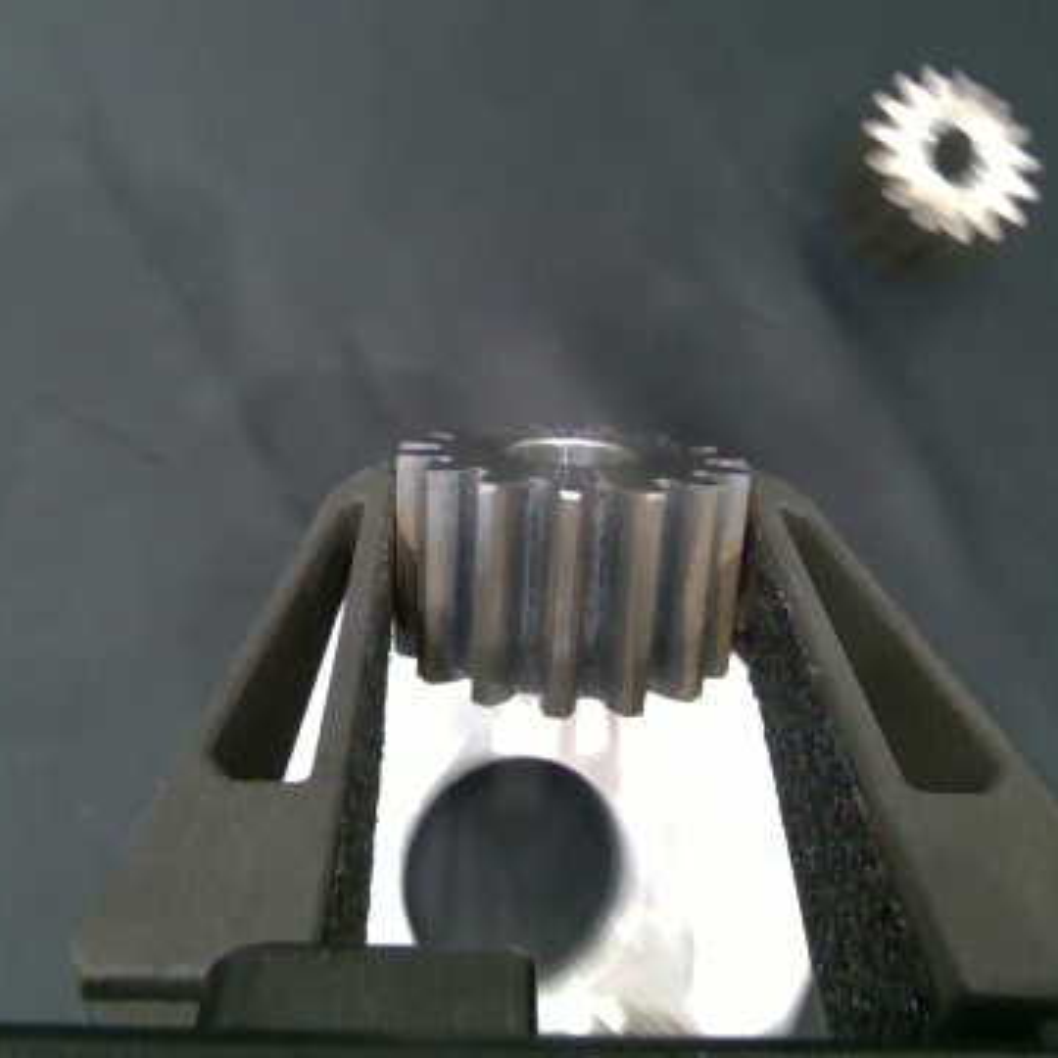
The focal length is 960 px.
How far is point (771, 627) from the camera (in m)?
0.100
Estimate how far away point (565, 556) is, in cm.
10.2
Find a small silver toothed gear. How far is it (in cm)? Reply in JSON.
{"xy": [571, 530], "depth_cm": 10.1}
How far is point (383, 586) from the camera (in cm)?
10.4
